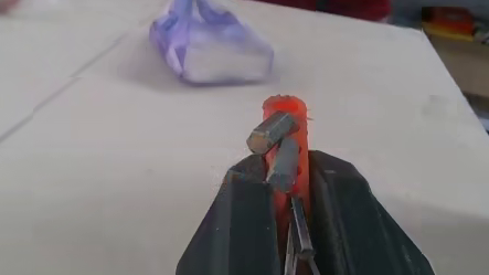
**Planning a pinch grasp on the purple packet: how wide is it?**
106 mm

